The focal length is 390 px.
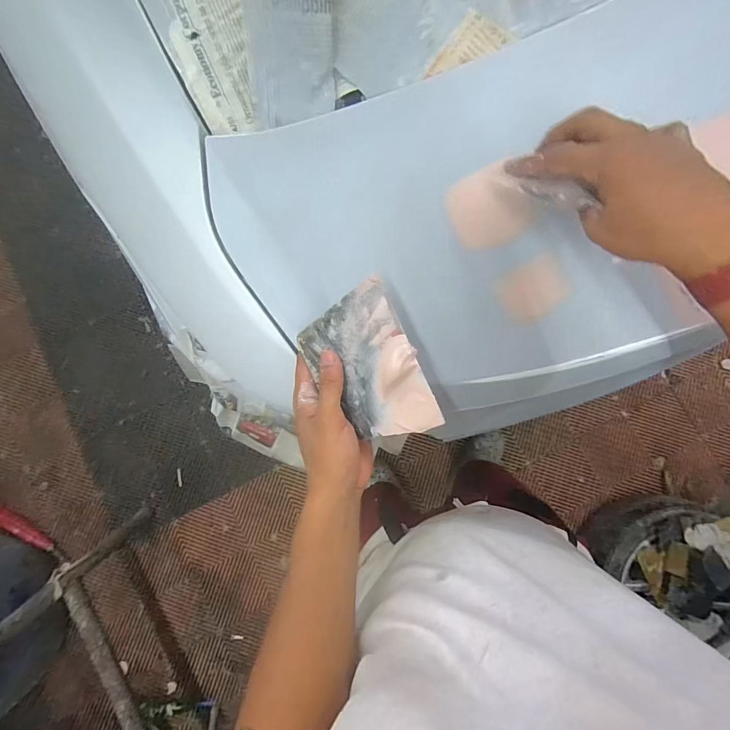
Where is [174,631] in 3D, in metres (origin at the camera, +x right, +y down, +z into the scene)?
(-0.637, 0.891, 1.308)

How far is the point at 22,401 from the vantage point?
54.77 inches

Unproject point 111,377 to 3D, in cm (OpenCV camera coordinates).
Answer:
(-94.5, 4.5, 145.7)

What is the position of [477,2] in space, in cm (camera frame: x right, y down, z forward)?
(11.3, -36.4, 39.3)

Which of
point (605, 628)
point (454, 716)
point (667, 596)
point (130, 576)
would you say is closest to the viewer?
point (454, 716)

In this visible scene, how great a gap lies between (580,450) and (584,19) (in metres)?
1.345

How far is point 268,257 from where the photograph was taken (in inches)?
15.61

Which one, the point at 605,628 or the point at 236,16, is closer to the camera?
the point at 605,628

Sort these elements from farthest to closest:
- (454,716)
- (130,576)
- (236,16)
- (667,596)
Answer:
(130,576)
(667,596)
(236,16)
(454,716)

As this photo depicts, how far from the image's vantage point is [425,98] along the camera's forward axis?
40.7 centimetres

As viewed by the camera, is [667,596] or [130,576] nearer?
[667,596]

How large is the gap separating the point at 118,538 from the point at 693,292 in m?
1.594

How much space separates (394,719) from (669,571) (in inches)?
54.49

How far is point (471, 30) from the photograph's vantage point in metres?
0.397

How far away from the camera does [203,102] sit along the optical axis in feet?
1.306

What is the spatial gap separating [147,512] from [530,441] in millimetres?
1369

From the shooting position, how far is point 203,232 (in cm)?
40.0

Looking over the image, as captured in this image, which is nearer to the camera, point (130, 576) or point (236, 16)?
point (236, 16)

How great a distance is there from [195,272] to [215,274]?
3.1 cm

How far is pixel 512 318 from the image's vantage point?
0.399 metres

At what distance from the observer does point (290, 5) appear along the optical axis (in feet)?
1.171

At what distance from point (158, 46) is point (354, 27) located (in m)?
0.192

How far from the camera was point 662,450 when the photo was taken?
1.417 m
